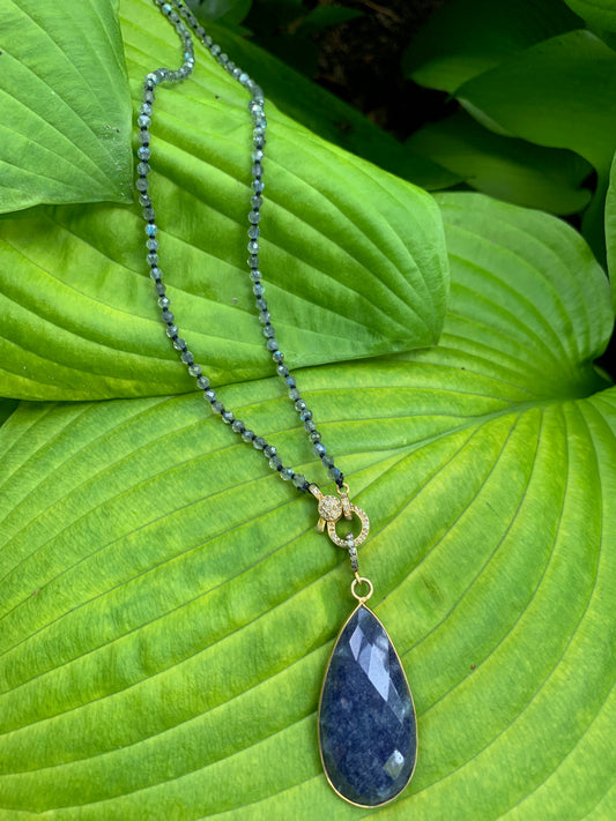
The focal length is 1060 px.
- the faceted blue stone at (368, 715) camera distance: 273 millimetres
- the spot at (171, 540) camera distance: 278 millimetres
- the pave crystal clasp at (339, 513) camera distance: 276 millimetres
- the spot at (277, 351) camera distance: 292 millimetres
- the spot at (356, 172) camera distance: 290 millimetres
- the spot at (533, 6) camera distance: 404 millimetres
